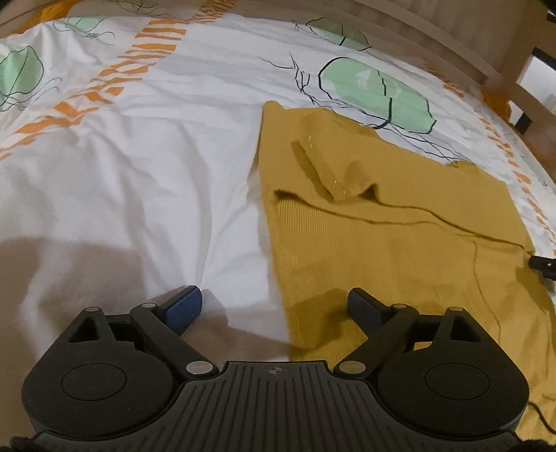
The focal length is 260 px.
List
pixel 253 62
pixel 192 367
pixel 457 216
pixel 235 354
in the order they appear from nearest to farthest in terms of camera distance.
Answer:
pixel 192 367 < pixel 235 354 < pixel 457 216 < pixel 253 62

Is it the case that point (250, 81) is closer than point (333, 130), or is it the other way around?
point (333, 130)

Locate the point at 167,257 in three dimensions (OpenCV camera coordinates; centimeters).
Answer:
(-6.5, 1.5, 14.7)

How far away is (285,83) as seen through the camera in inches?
14.32

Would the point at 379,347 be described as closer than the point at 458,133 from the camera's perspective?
Yes

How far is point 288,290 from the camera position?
15.2 centimetres

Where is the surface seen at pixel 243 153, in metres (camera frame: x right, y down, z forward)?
(-0.027, -0.070, 0.220)

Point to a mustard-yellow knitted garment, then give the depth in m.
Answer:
(400, 226), 0.210 m

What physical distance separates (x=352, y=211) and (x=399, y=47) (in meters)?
1.038

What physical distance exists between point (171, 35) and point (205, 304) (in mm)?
509

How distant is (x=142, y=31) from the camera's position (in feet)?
1.160

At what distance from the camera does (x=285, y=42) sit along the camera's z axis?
0.414 meters

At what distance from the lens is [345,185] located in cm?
21.8

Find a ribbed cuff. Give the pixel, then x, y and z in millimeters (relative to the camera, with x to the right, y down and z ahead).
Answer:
(320,167), at (41, -59, 227)

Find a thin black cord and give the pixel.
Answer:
(541,416)

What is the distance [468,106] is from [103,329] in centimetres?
89.4

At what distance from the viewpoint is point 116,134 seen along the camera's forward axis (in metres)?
0.194

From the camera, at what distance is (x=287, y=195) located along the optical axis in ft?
0.647

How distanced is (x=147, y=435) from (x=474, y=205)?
0.370 meters

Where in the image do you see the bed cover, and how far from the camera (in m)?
(139,156), 0.184 m

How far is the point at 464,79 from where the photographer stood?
0.851 metres
